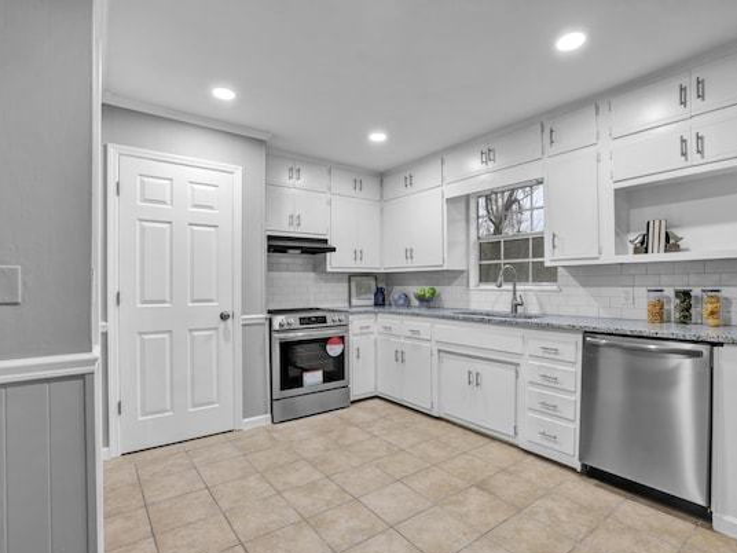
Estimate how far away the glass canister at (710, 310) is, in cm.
235.9
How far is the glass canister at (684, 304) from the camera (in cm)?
250.6
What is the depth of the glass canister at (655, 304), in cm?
261.7
